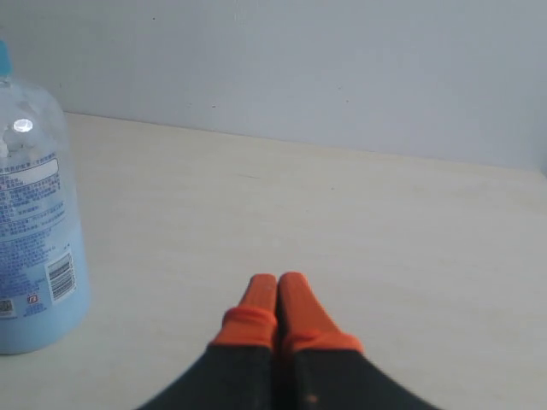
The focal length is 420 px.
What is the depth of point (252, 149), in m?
0.641
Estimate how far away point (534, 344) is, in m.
0.367
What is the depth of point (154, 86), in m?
0.657
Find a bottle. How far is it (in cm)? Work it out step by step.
Location: (44, 286)
Endpoints: (44, 90), (44, 346)
Size in pixels = 346 - 90 = 256 px
Actual size ≈ 18.3 cm
Distance from the camera = focal length × actual size / size in pixels = 420 × 18.3 / 256 = 30.0 cm
